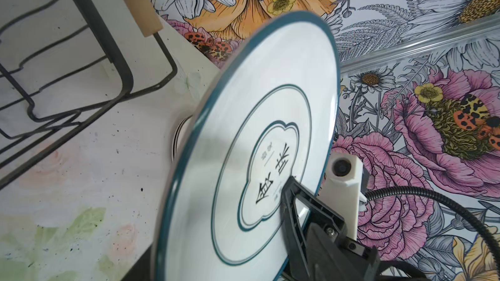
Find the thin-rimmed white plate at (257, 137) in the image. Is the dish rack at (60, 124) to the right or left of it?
left

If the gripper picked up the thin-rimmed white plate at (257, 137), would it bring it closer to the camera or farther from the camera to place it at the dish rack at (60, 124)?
farther

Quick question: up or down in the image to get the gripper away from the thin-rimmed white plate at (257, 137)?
down

